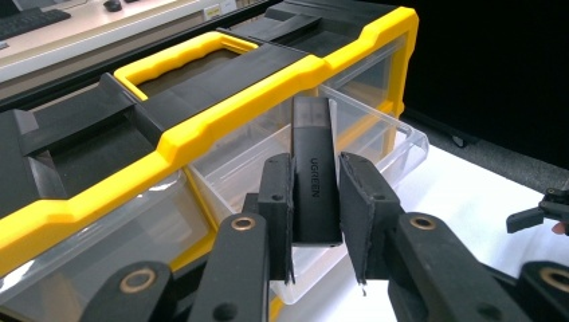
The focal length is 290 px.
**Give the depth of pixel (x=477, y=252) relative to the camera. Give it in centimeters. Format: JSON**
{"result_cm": 41.3}

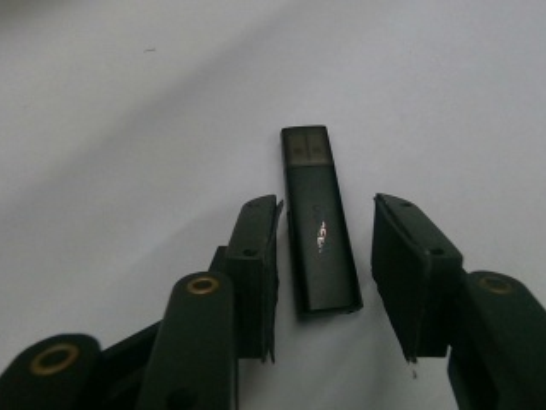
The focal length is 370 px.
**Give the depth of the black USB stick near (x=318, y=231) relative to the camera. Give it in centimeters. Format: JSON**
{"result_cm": 10.9}

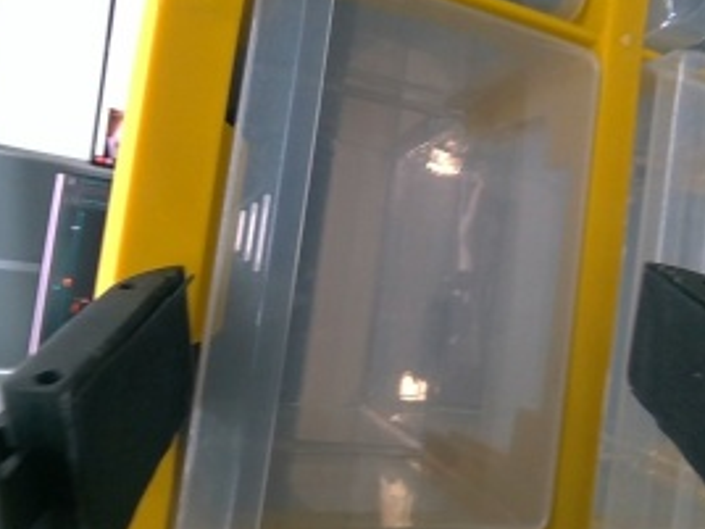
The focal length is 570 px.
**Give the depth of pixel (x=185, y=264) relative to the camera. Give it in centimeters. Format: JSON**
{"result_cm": 10.2}

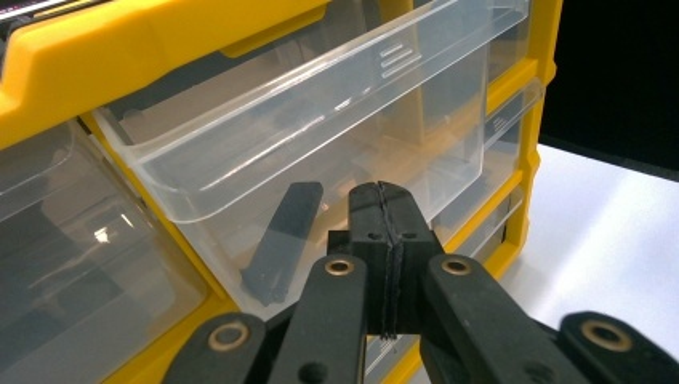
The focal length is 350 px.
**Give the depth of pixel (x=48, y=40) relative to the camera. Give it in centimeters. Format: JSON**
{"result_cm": 7.0}

